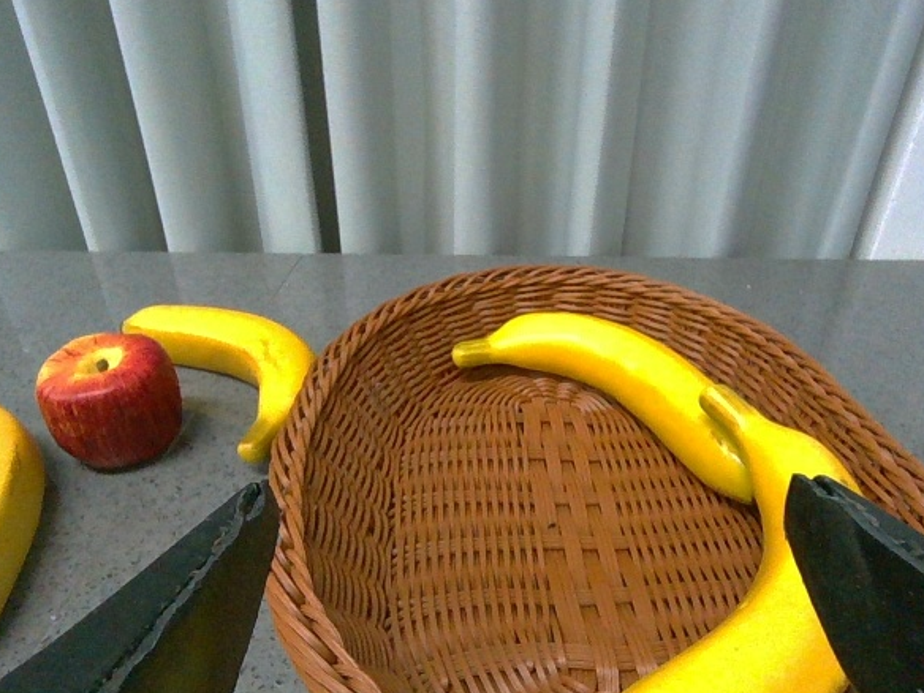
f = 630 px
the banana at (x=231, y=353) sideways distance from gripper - 15.4 cm left
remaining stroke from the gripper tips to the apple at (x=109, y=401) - 18.7 cm
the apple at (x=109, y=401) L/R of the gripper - left
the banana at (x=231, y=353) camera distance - 39.9 cm
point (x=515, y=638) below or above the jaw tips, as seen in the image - below
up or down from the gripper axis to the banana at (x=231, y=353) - down
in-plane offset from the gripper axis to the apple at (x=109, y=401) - 18.7 cm left / 11.1 cm down
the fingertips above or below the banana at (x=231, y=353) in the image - below
